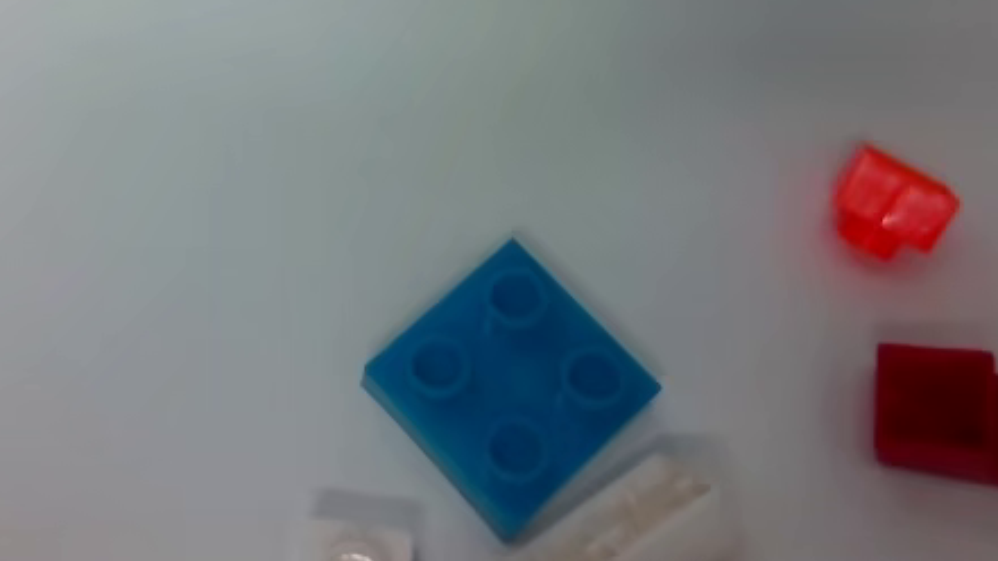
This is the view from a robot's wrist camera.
From this photo, how wide is the small red block @ <890, 209> in mm?
It's about 16 mm across.
Depth of the long red block @ <956, 419> from the viewer in mm?
Somewhere near 196 mm.
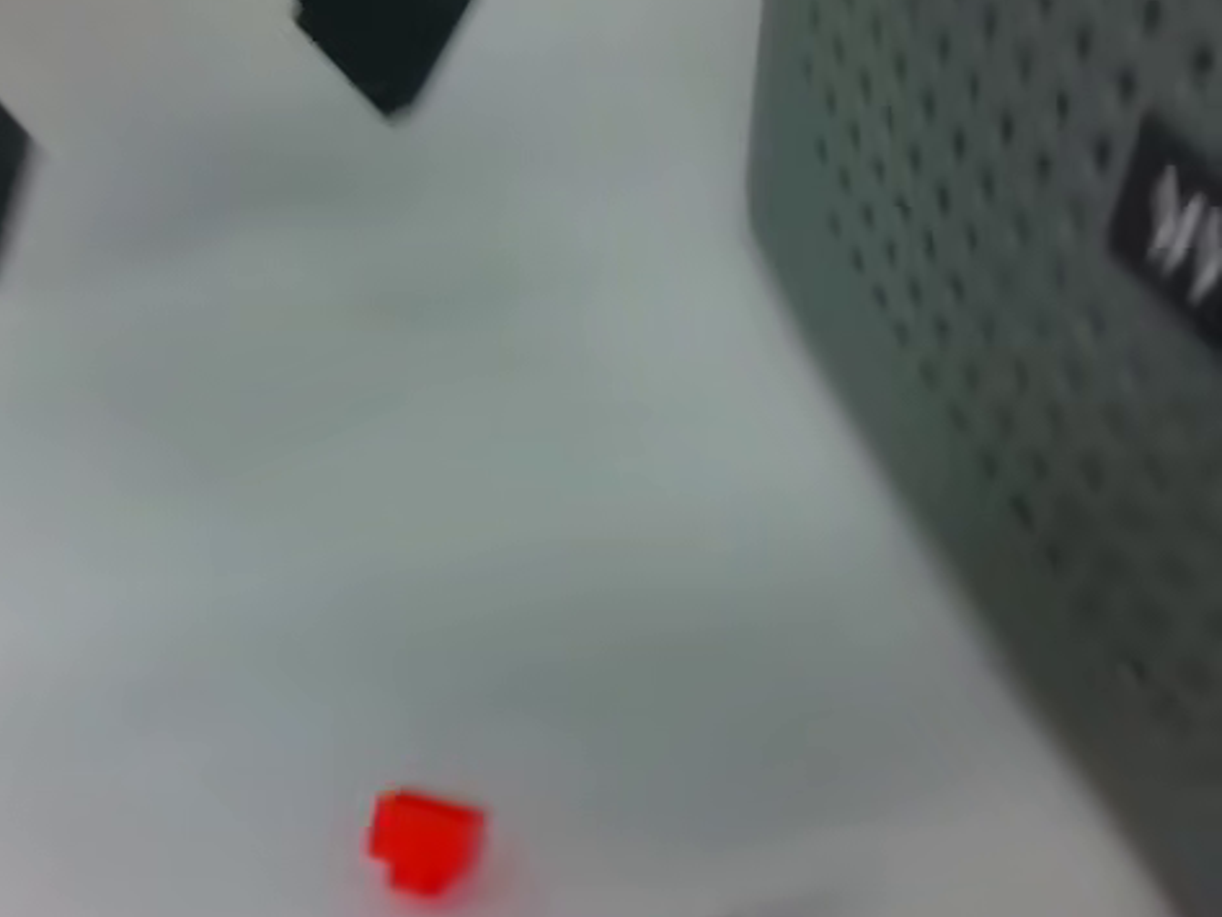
Depth of the small red block @ <427, 840> from the viewer in mm?
Somewhere near 250 mm.
